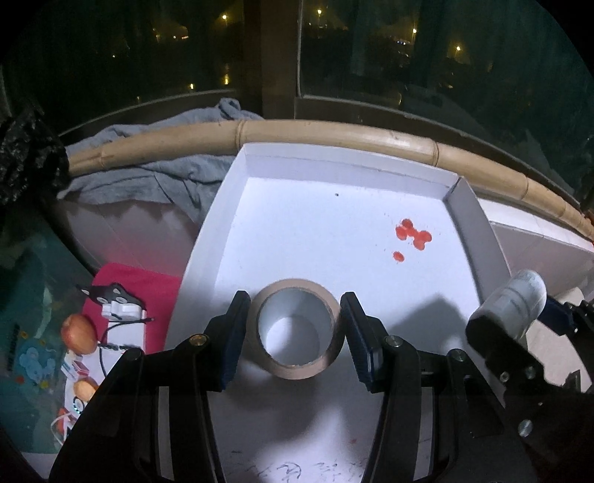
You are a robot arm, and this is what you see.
Depth to the tray near (472, 219), please.
Options: 8.8 cm | 19.1 cm

19.1 cm

Tell me the distance from the camera to the tape near (297, 336).
Options: 7.4 cm | 14.8 cm | 29.4 cm

14.8 cm

Estimate the real-world distance between the tray near (472, 219) and the tape near (297, 336).
Options: 21.4 cm | 37.5 cm

21.4 cm

So how far is the spot at pixel (322, 172) from the spot at pixel (180, 264)?
Options: 15.1 cm | 29.8 cm | 7.6 cm

29.8 cm

i need the depth for the spot at pixel (180, 264)
Options: 20.6 cm | 37.7 cm | 68.9 cm | 11.3 cm

37.7 cm

Range to the spot at pixel (329, 172)?
Options: 23.1 cm | 13.5 cm

23.1 cm

Does the camera see the spot at pixel (215, 417) from a shorter distance than the spot at pixel (429, 206)?
Options: No | Yes

Yes

